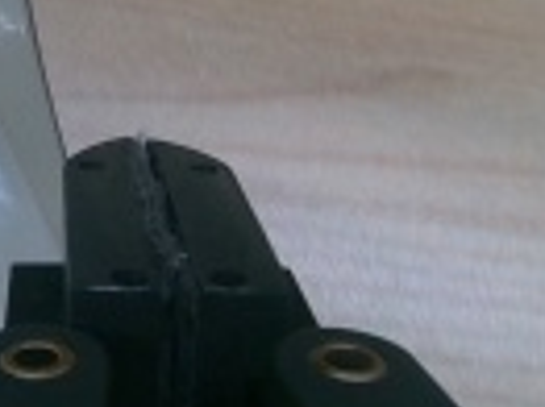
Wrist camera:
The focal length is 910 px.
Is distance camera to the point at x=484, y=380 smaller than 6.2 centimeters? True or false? false
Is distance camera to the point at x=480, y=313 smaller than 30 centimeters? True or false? true
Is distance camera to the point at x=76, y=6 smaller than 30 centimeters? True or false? true
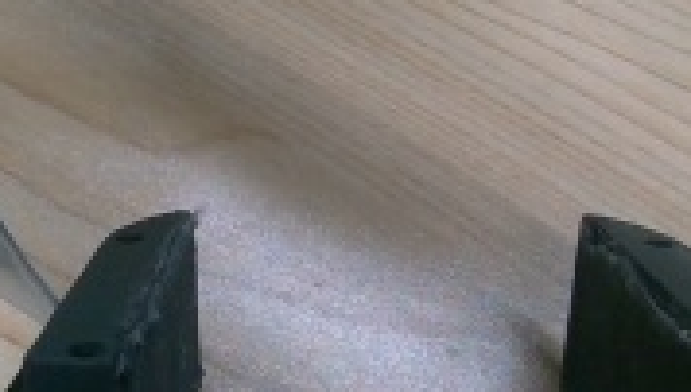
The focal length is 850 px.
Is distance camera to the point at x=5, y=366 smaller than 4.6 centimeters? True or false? false
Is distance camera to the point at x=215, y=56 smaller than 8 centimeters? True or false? false
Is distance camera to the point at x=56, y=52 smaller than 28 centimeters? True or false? true
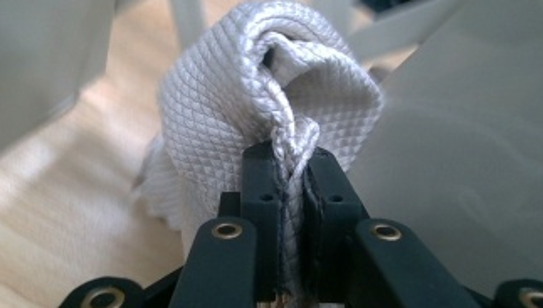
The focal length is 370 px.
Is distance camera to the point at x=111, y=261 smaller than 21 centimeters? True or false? true
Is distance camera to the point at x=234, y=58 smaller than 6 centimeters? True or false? false
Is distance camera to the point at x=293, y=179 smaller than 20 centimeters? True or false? true
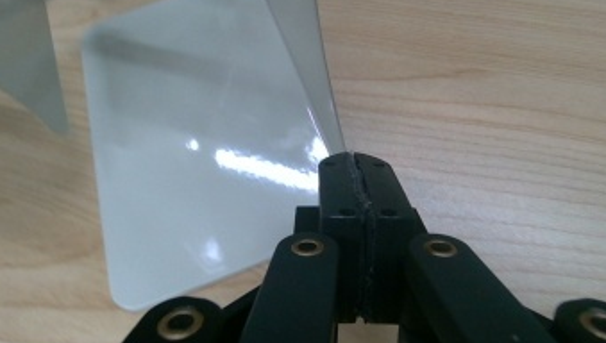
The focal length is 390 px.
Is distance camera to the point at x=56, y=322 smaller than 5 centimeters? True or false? false
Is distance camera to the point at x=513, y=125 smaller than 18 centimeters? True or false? true
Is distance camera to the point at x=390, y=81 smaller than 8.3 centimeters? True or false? false
